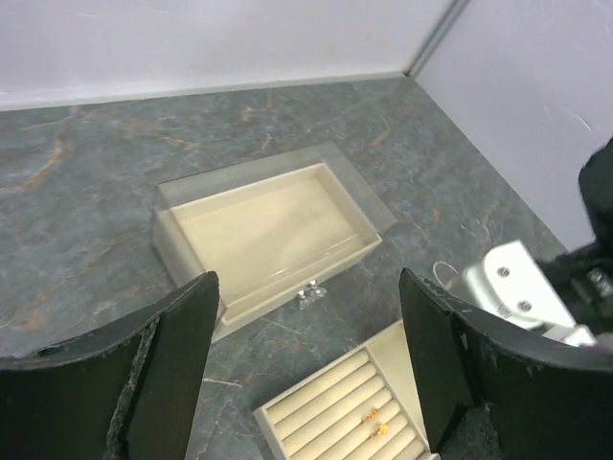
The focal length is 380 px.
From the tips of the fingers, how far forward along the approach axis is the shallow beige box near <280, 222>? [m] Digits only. 0.217
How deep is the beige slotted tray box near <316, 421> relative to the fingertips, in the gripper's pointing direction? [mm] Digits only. 11
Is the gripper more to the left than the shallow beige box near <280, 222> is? No.
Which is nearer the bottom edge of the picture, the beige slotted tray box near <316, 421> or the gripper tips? The beige slotted tray box near <316, 421>.
